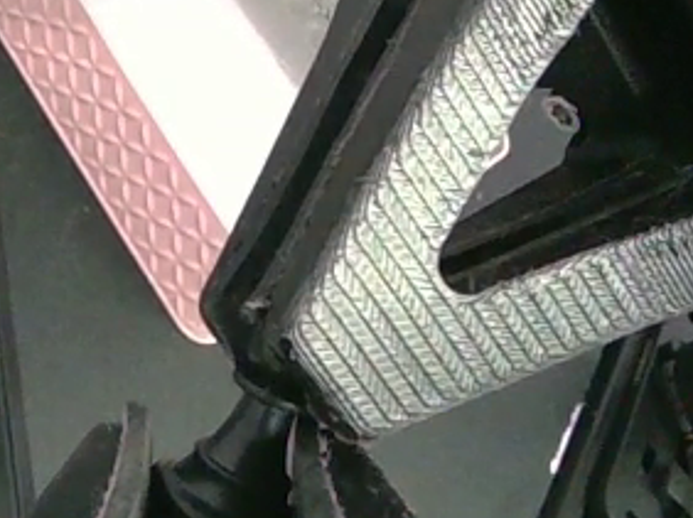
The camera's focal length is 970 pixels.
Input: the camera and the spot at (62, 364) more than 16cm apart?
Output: Yes.
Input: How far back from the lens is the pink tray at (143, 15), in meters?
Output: 0.393m.
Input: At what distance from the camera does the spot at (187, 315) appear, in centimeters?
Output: 33.6cm.
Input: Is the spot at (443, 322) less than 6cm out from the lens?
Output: No.
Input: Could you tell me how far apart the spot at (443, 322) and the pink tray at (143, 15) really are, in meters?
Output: 0.337m.
